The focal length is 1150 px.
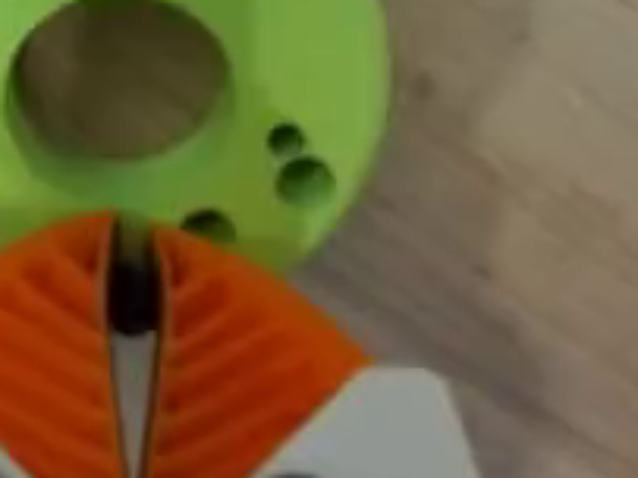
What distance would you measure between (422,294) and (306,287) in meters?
0.023

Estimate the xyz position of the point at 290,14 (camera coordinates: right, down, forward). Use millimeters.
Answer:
(-5, -40, 203)

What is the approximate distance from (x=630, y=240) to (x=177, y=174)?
0.089 m

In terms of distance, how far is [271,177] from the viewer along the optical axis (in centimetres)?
21.2

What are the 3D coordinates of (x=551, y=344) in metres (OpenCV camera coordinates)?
(0.046, 0.021, 0.247)

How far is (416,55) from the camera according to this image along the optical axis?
0.700 ft

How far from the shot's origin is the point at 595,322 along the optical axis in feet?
0.809

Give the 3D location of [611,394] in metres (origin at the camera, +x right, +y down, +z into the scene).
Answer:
(0.059, 0.032, 0.255)

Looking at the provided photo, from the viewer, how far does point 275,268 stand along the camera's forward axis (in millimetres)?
219

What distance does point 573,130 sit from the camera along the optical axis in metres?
0.226

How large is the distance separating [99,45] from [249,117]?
3.0 cm

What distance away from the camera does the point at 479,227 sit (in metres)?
0.232

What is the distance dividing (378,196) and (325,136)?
20mm

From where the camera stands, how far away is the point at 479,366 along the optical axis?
0.247m

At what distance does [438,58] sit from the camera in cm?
21.4

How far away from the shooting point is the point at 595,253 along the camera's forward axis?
0.784 ft
